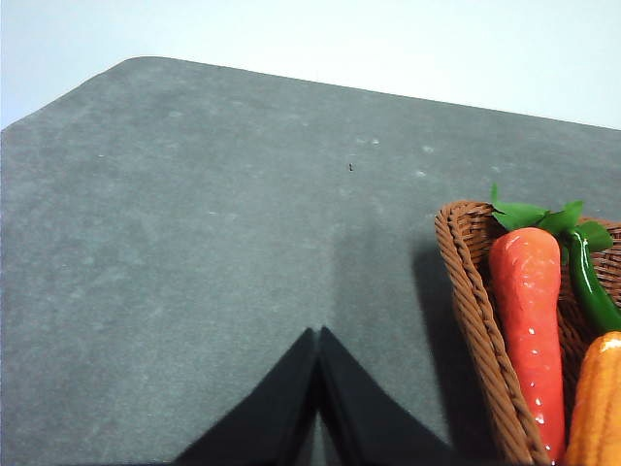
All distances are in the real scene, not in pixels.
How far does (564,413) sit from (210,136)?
1.383ft

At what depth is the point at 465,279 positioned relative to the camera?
24.1 centimetres

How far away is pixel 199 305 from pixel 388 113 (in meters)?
0.461

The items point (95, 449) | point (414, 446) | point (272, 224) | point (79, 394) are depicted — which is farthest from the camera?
point (272, 224)

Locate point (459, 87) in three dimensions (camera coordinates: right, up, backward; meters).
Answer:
(0.221, 0.234, -0.717)

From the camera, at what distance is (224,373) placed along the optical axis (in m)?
0.249

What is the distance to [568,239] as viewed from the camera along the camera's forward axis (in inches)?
11.70

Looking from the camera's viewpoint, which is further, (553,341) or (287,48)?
(287,48)

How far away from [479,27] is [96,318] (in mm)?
652

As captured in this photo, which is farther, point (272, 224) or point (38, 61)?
point (38, 61)

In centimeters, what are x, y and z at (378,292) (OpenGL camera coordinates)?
(4.1, -4.4, -32.4)

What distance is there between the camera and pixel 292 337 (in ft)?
0.910

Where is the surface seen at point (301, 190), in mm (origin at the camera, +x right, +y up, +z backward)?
(-21, 41, -429)

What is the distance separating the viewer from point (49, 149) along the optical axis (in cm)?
42.3

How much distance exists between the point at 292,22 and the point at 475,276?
570mm

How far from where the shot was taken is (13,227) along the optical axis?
1.064ft

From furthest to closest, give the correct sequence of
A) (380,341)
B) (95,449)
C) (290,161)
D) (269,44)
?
(269,44) → (290,161) → (380,341) → (95,449)

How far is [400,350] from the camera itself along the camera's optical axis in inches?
11.04

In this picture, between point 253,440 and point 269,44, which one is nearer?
point 253,440

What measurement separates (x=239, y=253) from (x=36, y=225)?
15.0cm

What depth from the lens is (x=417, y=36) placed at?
0.677 meters

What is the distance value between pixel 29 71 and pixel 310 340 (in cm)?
84.4

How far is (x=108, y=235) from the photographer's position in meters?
0.332
